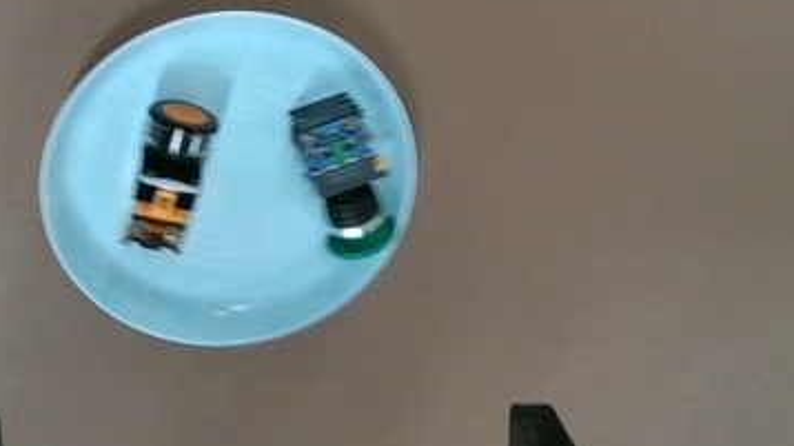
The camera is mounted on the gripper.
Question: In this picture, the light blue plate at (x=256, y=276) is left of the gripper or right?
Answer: Left.

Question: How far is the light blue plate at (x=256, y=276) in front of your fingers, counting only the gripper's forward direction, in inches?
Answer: 11.7in.

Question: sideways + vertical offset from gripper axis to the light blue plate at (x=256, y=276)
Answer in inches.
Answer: 0.9in to the left; 2.4in down.

